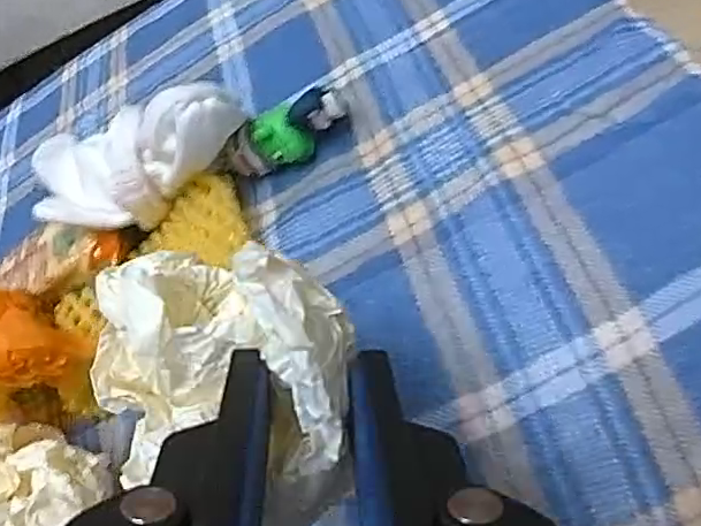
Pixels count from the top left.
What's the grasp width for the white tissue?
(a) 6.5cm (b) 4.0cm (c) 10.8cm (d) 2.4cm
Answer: b
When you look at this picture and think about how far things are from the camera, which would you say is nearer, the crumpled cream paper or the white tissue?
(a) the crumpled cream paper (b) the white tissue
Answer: a
